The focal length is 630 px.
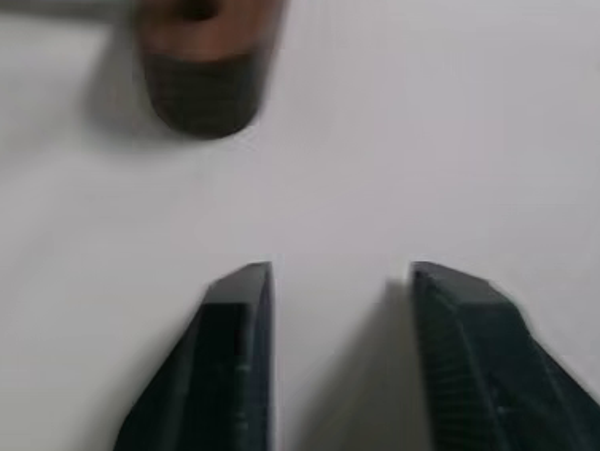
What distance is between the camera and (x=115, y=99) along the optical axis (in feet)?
0.416

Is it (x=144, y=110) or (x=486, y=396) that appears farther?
(x=144, y=110)

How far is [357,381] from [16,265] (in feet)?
0.199

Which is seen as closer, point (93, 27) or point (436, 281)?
point (436, 281)

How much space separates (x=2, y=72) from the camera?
0.421 feet

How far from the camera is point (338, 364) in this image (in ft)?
0.325

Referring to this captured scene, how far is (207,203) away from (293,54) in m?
0.041

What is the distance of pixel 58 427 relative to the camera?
9.3 cm

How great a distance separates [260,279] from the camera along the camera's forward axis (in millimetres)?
88

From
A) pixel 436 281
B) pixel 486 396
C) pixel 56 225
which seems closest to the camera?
pixel 486 396

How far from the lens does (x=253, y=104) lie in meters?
0.121

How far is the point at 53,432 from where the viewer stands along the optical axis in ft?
0.305

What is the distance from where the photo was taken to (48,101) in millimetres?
125

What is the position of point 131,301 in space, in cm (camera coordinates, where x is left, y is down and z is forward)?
(2.8, 1.3, 10.4)

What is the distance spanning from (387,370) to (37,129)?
8.1 cm

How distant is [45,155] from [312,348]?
0.063m

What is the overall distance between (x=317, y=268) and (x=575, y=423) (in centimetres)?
5.3

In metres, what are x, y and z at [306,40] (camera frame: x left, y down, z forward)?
(-0.001, -0.040, 0.138)

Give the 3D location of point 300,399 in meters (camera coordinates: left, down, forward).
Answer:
(0.000, 0.027, 0.096)

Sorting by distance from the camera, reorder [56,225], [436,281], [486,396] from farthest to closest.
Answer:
[56,225] → [436,281] → [486,396]

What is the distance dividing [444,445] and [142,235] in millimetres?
62

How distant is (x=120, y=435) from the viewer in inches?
2.55
